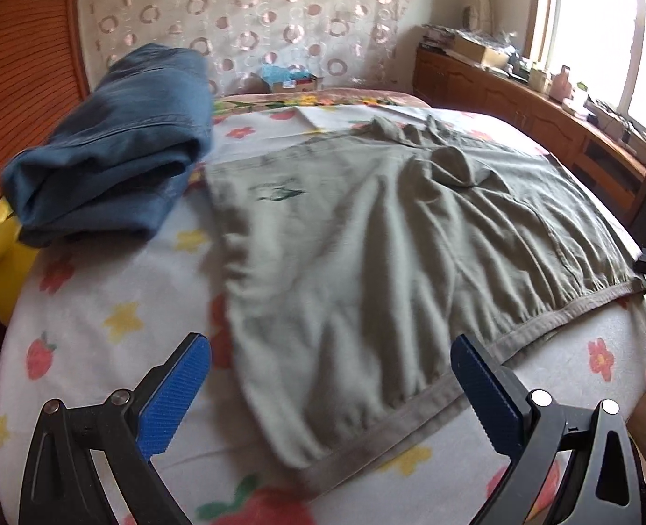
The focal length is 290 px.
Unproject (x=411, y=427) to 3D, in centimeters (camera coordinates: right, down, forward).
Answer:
(3.7, 7.0, 10.4)

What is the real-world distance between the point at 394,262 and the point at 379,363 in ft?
0.201

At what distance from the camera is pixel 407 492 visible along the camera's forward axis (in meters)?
0.089

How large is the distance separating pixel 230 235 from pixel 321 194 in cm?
7.9

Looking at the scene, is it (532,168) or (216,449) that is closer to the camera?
(216,449)

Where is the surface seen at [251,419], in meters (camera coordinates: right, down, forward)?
(-0.032, 0.069, 0.111)

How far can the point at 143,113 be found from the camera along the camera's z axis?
0.470 ft

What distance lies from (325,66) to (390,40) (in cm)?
52.0

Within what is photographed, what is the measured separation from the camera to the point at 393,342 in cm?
13.1

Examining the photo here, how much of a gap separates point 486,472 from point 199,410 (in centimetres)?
13.6

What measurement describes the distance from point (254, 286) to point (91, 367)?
111mm

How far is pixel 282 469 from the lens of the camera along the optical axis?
0.097 m

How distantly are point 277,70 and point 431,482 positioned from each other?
202.9 cm

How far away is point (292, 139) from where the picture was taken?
286 millimetres

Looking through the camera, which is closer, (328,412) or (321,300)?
(328,412)

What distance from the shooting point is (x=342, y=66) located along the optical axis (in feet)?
5.454

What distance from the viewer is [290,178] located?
231mm

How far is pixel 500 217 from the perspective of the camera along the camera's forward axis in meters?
0.194

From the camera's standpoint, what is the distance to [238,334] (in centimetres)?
13.2

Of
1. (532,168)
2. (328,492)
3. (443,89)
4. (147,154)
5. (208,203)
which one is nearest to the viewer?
(328,492)

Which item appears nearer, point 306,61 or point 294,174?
point 294,174

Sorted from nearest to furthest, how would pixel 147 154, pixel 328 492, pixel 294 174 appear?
pixel 328 492, pixel 147 154, pixel 294 174

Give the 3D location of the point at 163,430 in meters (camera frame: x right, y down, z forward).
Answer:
(-0.048, 0.051, 0.066)
